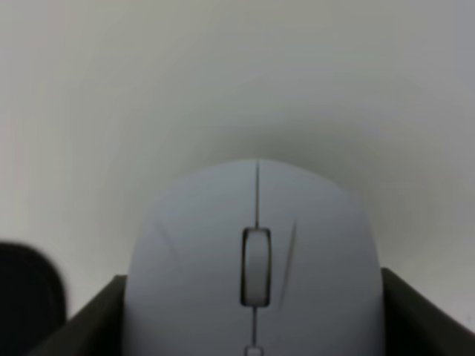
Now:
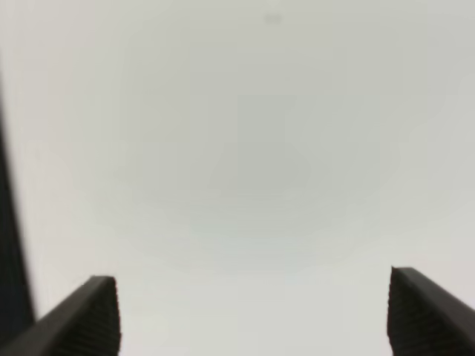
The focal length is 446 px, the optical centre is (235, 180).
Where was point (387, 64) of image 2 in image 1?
out of view
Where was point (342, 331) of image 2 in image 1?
out of view
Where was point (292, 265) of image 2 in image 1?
out of view
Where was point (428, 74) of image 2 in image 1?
out of view
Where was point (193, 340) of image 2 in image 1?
out of view
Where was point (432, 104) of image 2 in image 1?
out of view
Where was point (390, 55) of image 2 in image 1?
out of view
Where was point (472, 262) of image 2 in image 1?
out of view
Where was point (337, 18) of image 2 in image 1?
out of view
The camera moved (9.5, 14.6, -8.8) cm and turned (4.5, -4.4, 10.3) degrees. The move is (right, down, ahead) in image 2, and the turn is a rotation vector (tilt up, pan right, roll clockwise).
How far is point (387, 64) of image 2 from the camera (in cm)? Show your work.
Match in image 1: out of view, so can't triangulate
Depth: about 23.6 cm
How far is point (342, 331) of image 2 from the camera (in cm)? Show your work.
Match in image 1: out of view, so can't triangulate
Depth: about 25.2 cm
